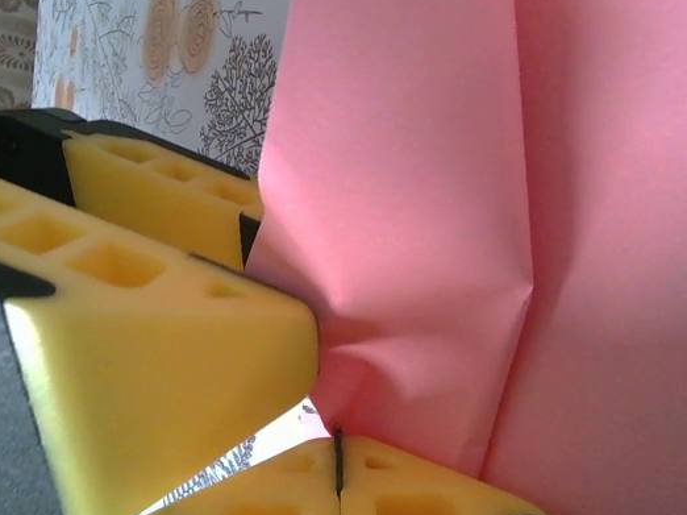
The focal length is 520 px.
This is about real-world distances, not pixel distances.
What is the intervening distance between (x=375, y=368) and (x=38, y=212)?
5.5cm

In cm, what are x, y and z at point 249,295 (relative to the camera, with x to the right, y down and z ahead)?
(-1.3, 0.5, 7.2)

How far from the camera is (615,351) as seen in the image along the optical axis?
6.7 cm

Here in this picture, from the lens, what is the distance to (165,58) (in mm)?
201

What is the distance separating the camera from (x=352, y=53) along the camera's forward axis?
69mm

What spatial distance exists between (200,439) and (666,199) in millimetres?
67

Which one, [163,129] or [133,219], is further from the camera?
[163,129]

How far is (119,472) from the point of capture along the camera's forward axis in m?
0.062

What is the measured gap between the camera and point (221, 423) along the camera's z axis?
0.228 feet

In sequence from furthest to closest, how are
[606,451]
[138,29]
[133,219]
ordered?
1. [138,29]
2. [133,219]
3. [606,451]

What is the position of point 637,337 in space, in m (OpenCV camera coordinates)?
(0.037, 0.010, 0.065)

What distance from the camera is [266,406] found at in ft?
0.242

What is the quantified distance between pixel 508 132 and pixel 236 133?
9.8cm

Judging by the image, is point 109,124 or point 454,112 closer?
point 454,112

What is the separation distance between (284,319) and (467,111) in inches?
1.49

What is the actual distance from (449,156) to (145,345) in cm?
4.6

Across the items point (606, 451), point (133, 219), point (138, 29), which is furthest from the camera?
point (138, 29)

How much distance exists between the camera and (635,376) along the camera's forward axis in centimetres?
6.5

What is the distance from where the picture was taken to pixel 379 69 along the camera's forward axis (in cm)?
6.9

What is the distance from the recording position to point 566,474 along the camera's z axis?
0.234 ft

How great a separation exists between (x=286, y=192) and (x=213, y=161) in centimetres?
4.9

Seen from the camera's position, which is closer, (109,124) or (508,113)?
(508,113)

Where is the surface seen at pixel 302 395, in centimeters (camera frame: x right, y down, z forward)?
(-0.6, 2.1, 7.8)
